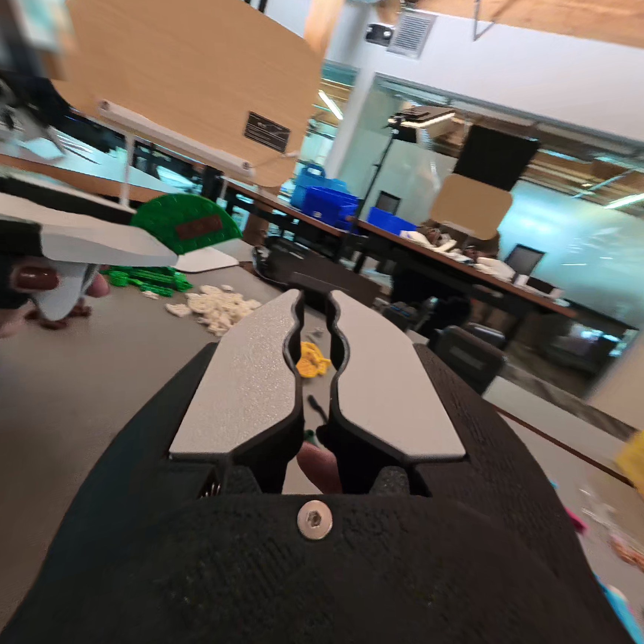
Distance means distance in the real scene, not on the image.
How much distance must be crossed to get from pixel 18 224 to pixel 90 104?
0.411 m

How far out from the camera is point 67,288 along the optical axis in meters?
0.150

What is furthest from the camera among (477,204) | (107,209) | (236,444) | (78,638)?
(477,204)

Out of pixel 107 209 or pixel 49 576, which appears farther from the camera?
pixel 107 209

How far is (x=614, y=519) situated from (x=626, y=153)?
407.3 centimetres

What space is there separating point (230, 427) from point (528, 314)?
5.767 ft

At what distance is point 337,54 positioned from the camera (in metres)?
3.489

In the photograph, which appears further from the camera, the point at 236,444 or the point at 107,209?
the point at 107,209

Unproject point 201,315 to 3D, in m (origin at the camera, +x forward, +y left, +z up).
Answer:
(0.337, 0.137, 0.008)

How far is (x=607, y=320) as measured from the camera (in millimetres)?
3197

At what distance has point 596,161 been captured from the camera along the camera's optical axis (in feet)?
9.758

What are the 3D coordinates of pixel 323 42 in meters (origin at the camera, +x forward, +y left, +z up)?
(2.414, -0.005, 2.331)

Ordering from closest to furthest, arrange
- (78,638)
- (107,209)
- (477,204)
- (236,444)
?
1. (78,638)
2. (236,444)
3. (107,209)
4. (477,204)

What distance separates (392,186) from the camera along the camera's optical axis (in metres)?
3.679

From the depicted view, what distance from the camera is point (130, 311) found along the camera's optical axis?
29.1cm

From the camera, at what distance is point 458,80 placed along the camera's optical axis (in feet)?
10.285

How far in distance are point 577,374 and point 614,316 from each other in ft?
2.374

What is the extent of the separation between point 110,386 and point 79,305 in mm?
99

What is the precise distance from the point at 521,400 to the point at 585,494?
19.6 cm

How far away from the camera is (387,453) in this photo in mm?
66

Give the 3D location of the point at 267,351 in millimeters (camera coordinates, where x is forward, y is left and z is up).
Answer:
(92, 17, -9)

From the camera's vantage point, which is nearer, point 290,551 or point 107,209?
point 290,551

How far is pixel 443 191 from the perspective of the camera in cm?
149.1
